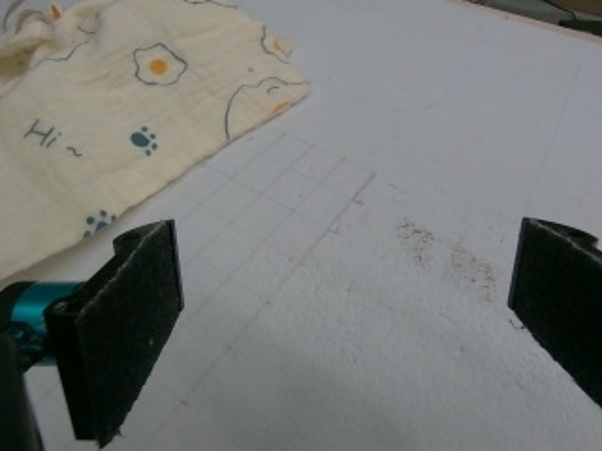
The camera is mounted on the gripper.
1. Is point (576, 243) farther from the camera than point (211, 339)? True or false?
False
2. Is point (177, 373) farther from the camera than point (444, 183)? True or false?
False
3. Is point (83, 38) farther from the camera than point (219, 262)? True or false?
True
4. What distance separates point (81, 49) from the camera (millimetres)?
218 mm
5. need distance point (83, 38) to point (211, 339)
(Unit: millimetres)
188 mm
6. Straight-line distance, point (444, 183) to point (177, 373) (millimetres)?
159 mm
